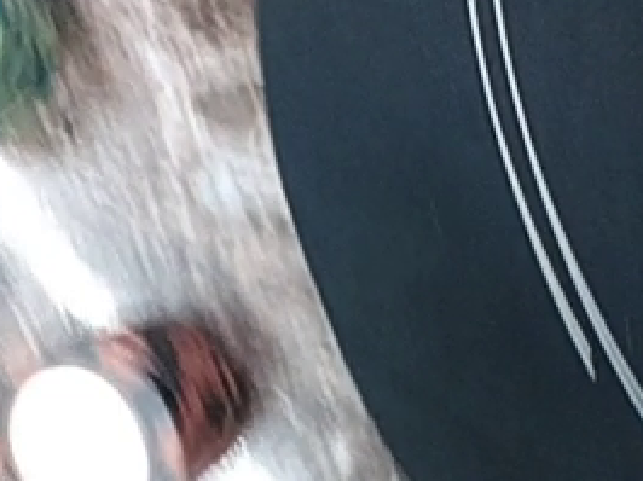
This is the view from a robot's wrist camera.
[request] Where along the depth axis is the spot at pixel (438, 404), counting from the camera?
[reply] 166 millimeters.
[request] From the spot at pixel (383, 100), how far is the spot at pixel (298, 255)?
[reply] 36 millimeters.
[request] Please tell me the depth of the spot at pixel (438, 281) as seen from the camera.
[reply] 166 millimeters.
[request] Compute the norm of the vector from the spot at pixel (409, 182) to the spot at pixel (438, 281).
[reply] 21 millimeters.
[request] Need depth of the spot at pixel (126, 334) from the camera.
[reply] 164 millimeters.
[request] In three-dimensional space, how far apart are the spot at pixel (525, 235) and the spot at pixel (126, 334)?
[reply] 83 millimeters.
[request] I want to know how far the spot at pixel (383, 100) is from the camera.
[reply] 169 millimeters.
